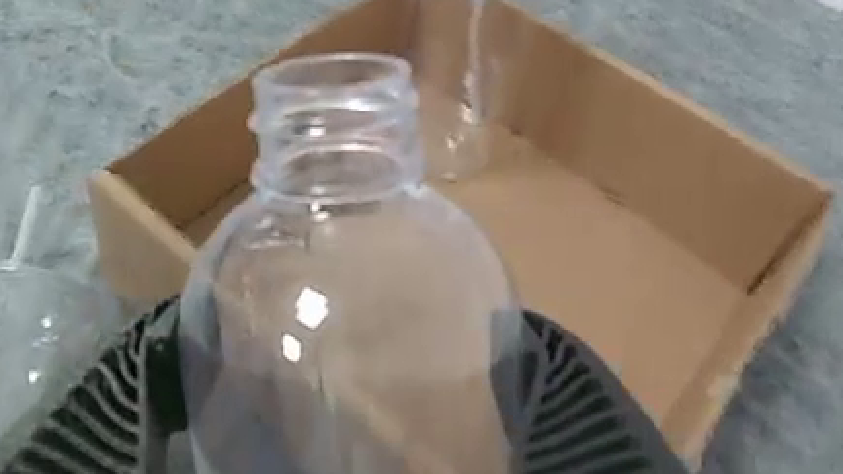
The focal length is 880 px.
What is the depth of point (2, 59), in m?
0.314
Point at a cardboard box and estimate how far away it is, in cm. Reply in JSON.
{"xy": [646, 229], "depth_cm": 29.5}
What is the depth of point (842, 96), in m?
0.346
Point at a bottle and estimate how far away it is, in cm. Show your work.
Position in the image: (352, 322)
Opposite edges: (180, 331), (520, 331)
Apparent size = 520 - 180 = 340 px
Real size ≈ 4.4 cm
Distance from the camera = focal length * real size / apparent size = 880 * 4.4 / 340 = 11.4 cm
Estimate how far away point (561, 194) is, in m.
0.301
